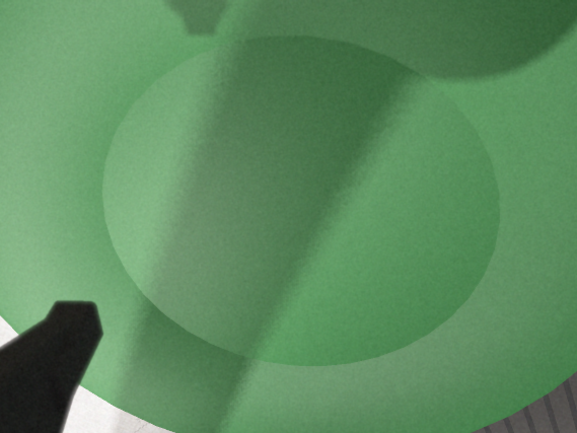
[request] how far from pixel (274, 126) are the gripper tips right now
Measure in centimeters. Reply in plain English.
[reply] Straight-line range from the fingertips to pixel (274, 126): 9.5 cm.
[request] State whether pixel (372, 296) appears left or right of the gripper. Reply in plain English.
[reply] The side of the gripper that pixel (372, 296) is on is the right.
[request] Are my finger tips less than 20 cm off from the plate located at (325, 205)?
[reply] yes
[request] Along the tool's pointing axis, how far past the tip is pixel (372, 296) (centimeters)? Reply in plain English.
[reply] Along where the gripper points, the separation between its tips and pixel (372, 296) is 9.5 cm.
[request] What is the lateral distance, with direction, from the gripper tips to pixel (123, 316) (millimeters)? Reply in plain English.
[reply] The arm's lateral step to align the jaws with pixel (123, 316) is 91 mm to the left.
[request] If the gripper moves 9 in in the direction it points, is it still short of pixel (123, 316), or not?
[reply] no
